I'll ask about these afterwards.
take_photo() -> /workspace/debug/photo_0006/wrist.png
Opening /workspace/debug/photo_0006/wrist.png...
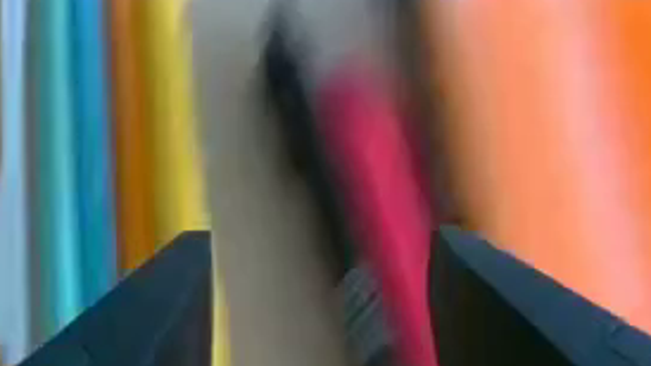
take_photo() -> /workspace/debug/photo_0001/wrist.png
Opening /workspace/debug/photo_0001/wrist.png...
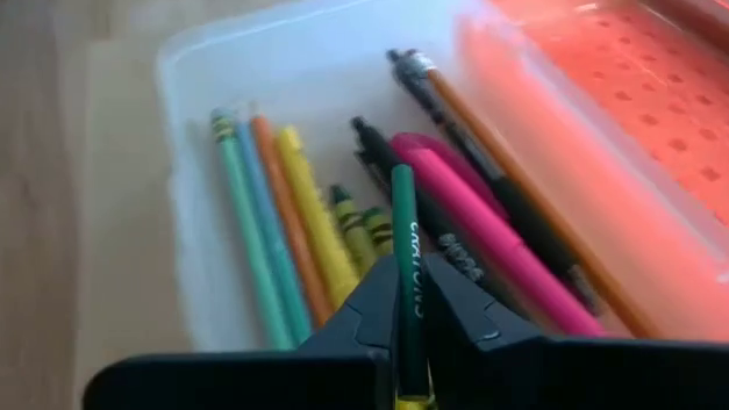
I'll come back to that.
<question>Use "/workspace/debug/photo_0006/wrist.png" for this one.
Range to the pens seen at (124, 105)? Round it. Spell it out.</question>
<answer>sixteen centimetres</answer>
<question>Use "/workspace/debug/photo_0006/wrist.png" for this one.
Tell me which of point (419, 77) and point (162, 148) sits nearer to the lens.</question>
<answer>point (162, 148)</answer>
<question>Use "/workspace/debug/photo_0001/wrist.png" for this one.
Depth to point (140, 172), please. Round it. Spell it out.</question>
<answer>seventeen centimetres</answer>
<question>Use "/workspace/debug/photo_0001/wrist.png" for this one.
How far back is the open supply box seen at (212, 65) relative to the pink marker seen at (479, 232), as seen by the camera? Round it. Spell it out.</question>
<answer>eight centimetres</answer>
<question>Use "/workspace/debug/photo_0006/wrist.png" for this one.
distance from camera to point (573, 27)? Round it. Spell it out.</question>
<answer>nineteen centimetres</answer>
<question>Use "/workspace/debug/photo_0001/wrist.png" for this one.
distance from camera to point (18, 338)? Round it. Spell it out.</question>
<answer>thirteen centimetres</answer>
